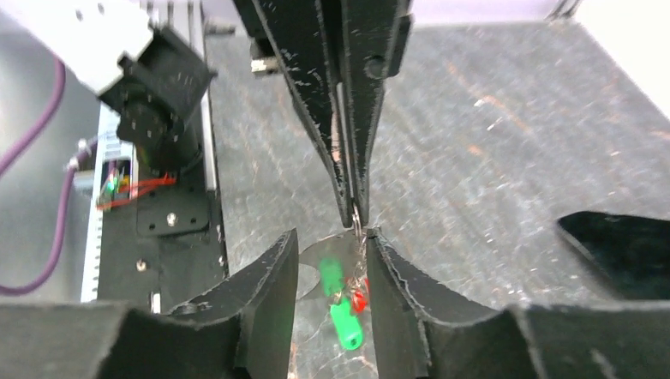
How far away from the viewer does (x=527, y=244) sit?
1.400 feet

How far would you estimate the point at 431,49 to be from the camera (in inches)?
23.95

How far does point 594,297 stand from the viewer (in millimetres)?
400

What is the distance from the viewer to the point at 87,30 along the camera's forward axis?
27.5 cm

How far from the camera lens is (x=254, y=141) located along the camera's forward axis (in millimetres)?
459

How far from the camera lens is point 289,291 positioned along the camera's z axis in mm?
117

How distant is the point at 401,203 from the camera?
1.431 feet

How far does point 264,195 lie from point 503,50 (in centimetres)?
49.1

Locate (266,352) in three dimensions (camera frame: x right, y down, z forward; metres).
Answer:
(-0.015, 0.037, 0.082)

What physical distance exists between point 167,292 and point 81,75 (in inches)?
7.81

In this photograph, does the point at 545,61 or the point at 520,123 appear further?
the point at 545,61

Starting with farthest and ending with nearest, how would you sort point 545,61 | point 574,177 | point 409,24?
point 545,61, point 574,177, point 409,24

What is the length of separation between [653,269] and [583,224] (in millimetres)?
75

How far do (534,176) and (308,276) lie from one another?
1.079 ft

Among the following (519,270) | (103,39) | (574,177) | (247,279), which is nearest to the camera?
(247,279)

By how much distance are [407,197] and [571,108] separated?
0.34 metres

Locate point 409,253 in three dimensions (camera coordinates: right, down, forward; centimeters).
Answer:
(8.1, 7.0, 40.2)

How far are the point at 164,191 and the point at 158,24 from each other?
16.5cm

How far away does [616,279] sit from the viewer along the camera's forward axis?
0.38 m

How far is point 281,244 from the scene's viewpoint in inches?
4.92

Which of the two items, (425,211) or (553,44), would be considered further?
(553,44)

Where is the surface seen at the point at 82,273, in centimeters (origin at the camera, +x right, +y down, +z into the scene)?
(-23.8, 7.9, 34.6)

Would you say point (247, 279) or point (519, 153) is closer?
point (247, 279)
